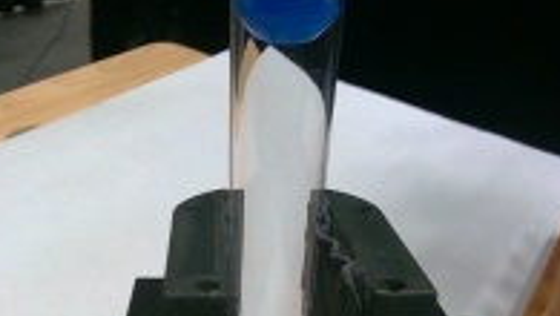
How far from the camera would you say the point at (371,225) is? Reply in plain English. Depth: 3.7 in.
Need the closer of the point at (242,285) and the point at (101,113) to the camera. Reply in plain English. The point at (242,285) is closer to the camera.
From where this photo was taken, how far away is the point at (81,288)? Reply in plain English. The camera is 12.2 in from the point at (81,288).
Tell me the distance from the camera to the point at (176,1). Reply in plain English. Estimated at 55.6 in.
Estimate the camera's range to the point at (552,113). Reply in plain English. The point at (552,113) sits about 35.5 in away.
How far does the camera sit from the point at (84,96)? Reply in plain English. It's roughly 21.7 in from the lens.
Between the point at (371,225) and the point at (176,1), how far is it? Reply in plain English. It comes to 54.7 in.
